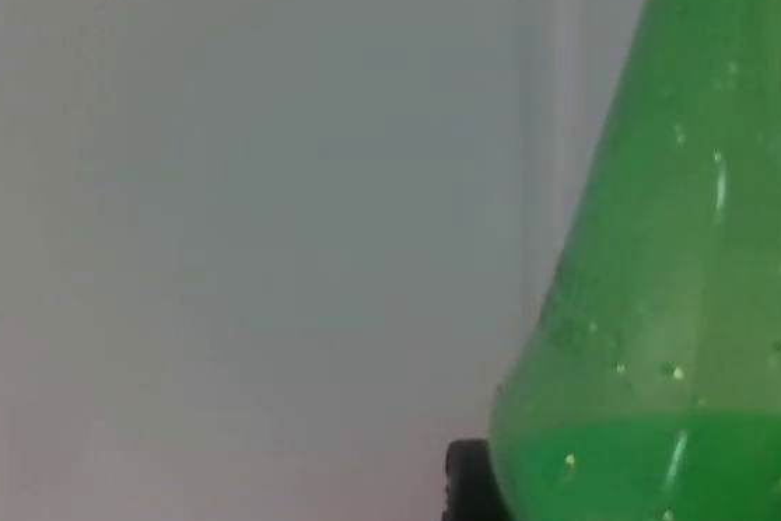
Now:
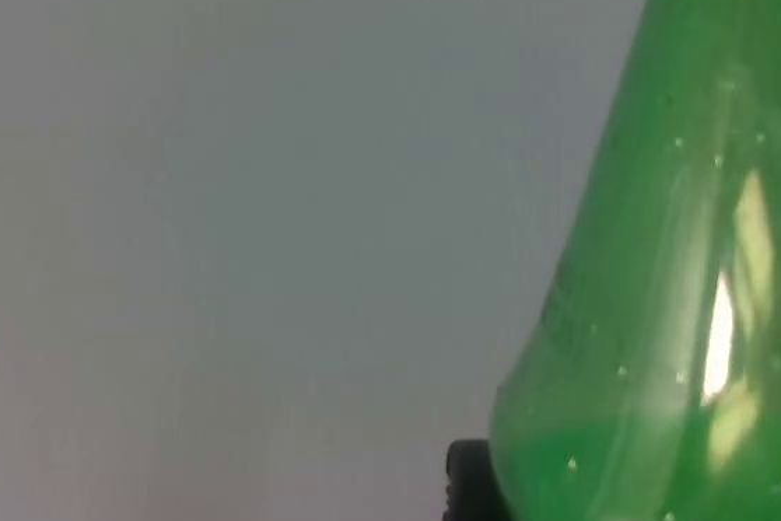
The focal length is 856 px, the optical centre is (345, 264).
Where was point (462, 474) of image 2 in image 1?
on the gripper
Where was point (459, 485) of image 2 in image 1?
on the gripper
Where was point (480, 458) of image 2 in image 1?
on the gripper
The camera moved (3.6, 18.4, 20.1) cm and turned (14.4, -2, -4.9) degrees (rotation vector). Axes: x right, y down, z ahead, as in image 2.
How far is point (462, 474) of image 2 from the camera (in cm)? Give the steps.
In image 1: it moves with the camera, so can't triangulate
Depth by eye: about 10.4 cm
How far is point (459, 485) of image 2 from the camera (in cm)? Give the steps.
In image 1: it moves with the camera, so can't triangulate
Depth by eye: about 10.0 cm
